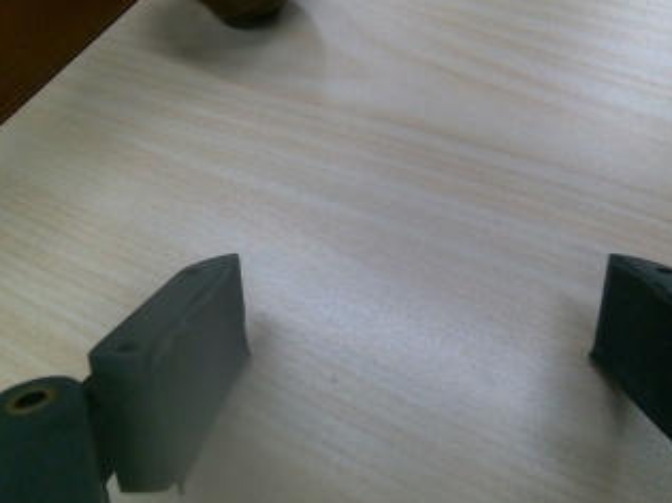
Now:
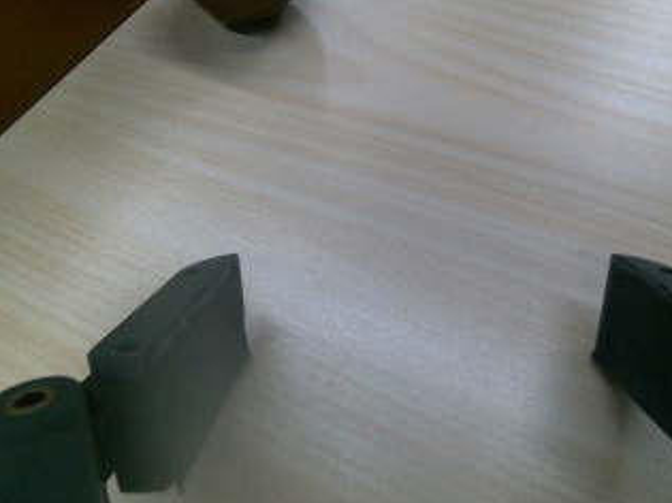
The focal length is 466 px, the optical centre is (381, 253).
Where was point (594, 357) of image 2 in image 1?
[592, 356]
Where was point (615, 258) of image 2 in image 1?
[613, 258]
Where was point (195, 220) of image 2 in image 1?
[196, 217]
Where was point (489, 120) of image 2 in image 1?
[490, 115]
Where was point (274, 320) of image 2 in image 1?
[277, 317]
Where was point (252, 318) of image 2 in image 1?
[255, 316]
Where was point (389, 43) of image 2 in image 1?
[389, 38]
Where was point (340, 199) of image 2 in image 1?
[341, 195]
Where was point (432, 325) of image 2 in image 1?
[434, 320]
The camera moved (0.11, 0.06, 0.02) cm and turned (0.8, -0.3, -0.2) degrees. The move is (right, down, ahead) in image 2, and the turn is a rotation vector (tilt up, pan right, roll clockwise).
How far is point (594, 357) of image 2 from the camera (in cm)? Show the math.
In image 1: (592, 356)
Lens distortion: small
With the camera's turn undone = (592, 356) rotated by (-0.8, 0.3, 0.2) degrees = (595, 364)
Shift in y = 364 - 357 = 7 px, too small to triangulate
Depth ≈ 10.6 cm
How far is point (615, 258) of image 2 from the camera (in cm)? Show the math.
In image 1: (613, 258)
Lens distortion: small
With the camera's turn undone = (613, 258) rotated by (-0.8, 0.3, 0.2) degrees = (616, 265)
Shift in y = 265 - 258 = 7 px, too small to triangulate
Depth ≈ 8.8 cm
